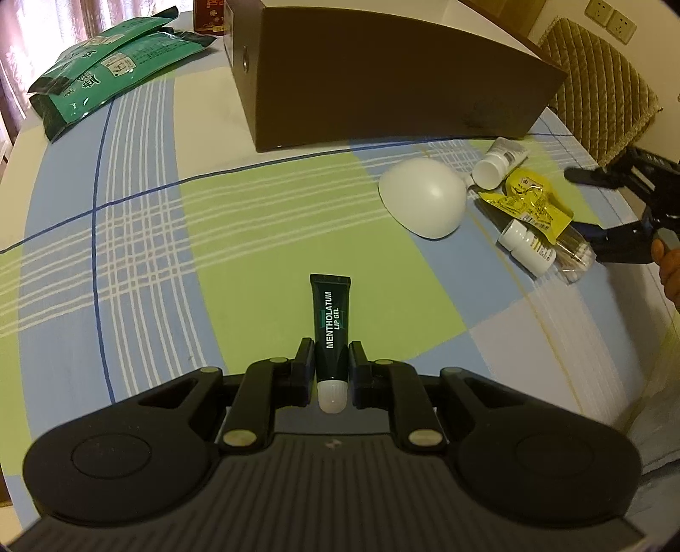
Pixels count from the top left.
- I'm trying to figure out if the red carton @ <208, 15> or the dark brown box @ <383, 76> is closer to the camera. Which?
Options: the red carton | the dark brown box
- the dark brown box
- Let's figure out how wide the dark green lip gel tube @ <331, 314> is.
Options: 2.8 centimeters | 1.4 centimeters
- 1.4 centimeters
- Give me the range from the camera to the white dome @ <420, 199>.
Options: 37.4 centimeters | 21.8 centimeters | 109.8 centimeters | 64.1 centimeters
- 21.8 centimeters
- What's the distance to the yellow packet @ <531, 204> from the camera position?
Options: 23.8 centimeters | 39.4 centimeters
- 23.8 centimeters
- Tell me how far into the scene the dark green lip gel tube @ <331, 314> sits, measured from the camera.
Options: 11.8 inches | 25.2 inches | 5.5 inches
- 5.5 inches
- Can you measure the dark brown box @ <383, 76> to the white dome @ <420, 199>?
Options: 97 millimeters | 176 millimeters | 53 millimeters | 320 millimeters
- 97 millimeters
